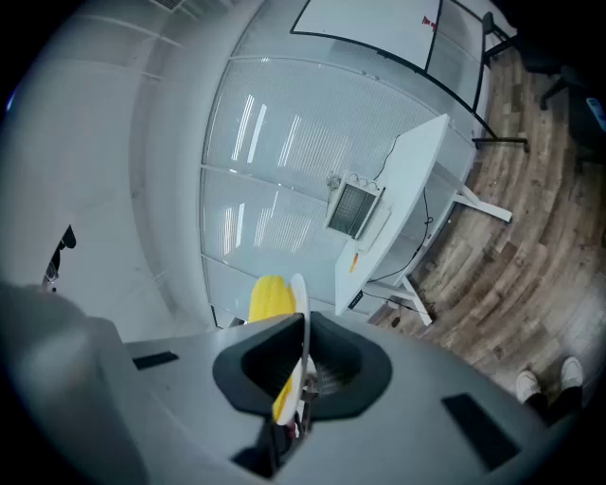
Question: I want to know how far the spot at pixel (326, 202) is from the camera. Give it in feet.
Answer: 3.9 ft

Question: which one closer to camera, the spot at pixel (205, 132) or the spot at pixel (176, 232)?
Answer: the spot at pixel (205, 132)

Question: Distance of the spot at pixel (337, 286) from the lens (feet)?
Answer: 3.5 ft

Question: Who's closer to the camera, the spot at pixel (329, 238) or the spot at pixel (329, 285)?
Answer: the spot at pixel (329, 238)

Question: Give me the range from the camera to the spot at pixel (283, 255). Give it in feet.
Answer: 4.9 ft

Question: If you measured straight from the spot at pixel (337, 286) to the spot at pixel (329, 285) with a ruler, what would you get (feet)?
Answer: 1.7 ft

